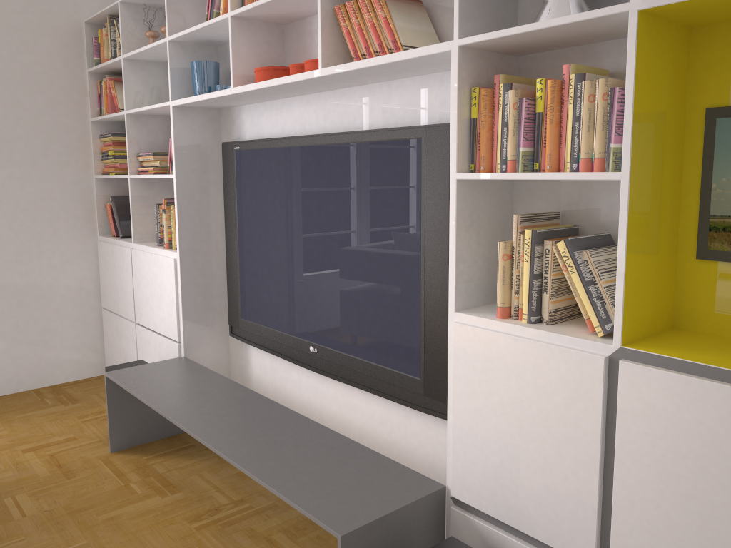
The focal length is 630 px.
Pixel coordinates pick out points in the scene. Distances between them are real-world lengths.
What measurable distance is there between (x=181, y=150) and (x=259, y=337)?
109 cm

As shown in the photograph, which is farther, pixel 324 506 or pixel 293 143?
pixel 293 143

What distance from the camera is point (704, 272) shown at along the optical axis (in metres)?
1.66

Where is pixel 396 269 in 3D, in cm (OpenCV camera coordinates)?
(12, 3, 244)

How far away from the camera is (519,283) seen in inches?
72.5

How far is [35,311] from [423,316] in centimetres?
311

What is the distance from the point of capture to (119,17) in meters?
3.79

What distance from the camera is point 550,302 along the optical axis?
1777 millimetres

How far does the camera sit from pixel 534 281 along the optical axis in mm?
1782

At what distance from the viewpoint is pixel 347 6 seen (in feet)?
7.44

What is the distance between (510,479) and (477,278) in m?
0.61

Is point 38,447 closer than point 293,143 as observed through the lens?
No

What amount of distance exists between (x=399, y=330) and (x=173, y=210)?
1755mm

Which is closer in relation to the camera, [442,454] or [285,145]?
[442,454]

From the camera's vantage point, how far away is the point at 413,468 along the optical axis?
2595 mm

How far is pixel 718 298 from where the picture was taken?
5.37ft

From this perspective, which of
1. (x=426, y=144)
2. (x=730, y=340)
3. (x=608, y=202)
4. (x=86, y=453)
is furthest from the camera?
(x=86, y=453)

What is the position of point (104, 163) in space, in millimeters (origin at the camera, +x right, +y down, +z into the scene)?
(-1839, -689, 4462)

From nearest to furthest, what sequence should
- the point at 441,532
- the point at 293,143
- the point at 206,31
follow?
the point at 441,532
the point at 293,143
the point at 206,31

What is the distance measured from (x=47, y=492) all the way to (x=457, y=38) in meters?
2.66

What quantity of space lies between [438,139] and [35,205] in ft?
10.4

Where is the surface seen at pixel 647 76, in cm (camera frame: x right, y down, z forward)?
(67, -44, 150)

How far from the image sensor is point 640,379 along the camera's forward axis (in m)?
1.50
